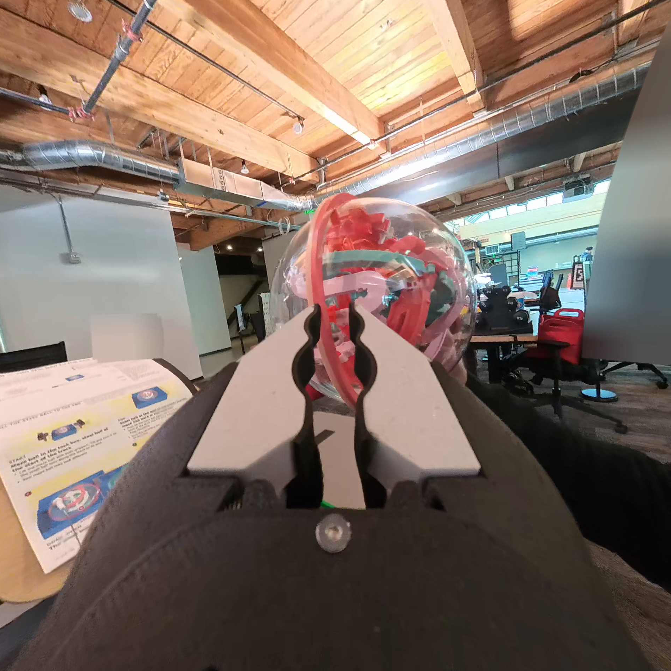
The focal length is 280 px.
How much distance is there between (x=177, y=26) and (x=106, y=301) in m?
3.245

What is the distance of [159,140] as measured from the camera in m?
3.573

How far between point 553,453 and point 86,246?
17.071 ft

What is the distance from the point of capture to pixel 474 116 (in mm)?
3430

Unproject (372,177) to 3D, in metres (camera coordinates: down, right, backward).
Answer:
(-2.251, 0.537, -4.037)

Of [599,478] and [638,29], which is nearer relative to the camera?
[599,478]

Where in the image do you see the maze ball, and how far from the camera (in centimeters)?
(374,287), 15.9 centimeters

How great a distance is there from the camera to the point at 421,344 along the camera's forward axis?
16.5cm

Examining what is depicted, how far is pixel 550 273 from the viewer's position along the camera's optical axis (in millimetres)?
4451

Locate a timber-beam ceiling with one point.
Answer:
(327, 71)

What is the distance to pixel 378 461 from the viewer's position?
0.228 feet

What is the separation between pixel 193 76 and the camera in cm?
283.0

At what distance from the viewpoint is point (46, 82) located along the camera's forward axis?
2.224 m

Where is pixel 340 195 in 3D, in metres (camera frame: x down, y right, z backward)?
(-0.084, 0.004, -0.170)

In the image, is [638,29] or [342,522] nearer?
[342,522]

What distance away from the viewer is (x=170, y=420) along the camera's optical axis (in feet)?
0.245

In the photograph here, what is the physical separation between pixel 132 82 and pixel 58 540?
3.784 m

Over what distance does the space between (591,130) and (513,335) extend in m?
3.125

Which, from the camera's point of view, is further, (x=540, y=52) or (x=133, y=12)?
(x=540, y=52)
